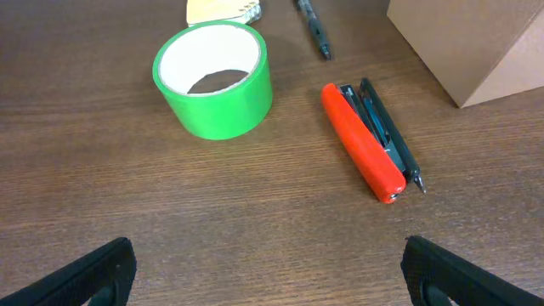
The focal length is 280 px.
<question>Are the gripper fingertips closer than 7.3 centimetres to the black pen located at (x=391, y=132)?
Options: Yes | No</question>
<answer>No</answer>
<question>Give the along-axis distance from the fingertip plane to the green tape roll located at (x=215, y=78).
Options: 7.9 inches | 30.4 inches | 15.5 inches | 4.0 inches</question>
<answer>7.9 inches</answer>
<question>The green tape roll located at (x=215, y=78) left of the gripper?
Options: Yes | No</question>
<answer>Yes</answer>
